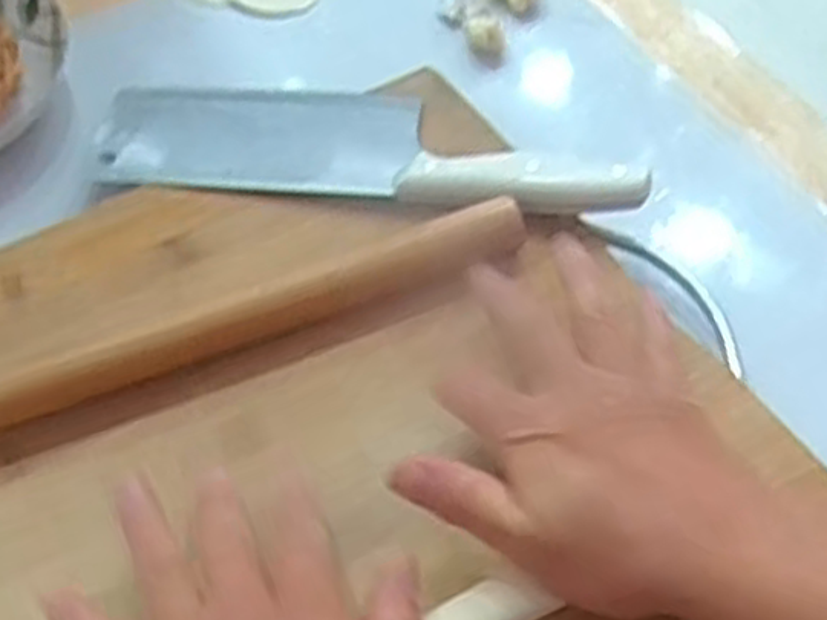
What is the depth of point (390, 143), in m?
0.520
